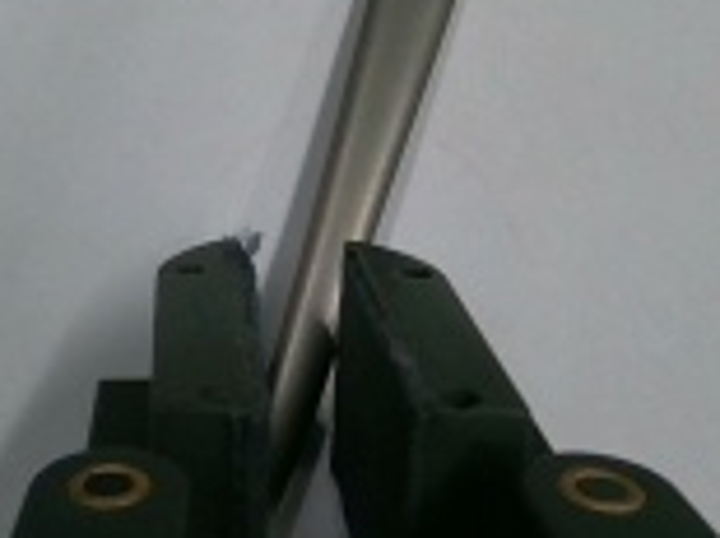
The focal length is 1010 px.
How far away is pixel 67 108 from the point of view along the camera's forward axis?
122 mm

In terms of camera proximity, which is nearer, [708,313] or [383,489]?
[383,489]

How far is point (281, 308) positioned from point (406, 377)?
25 mm

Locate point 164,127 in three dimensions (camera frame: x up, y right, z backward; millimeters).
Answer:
(18, -24, -124)

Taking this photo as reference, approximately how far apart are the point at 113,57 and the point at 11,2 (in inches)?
0.62

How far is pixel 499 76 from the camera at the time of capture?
0.138 m

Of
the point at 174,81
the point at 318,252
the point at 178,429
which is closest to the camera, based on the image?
the point at 178,429

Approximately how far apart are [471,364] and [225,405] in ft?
0.065

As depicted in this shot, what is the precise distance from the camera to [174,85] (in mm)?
127

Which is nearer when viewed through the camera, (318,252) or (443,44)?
(318,252)

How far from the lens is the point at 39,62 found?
12.4cm

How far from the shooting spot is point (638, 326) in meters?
0.127

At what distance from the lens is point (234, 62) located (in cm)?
13.0

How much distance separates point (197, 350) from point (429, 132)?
0.199 feet

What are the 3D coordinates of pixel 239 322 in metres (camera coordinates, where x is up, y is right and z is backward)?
(-0.005, -0.010, -0.085)

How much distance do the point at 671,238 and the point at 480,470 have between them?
6.8 centimetres

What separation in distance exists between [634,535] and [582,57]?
0.292 ft

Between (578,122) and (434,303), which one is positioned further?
(578,122)

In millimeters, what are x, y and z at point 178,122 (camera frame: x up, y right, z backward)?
(18, -23, -125)

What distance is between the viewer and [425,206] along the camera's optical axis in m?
0.128

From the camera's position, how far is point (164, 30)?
13.0 cm

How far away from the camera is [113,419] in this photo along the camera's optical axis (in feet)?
0.268

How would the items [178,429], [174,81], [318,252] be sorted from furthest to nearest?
[174,81] → [318,252] → [178,429]
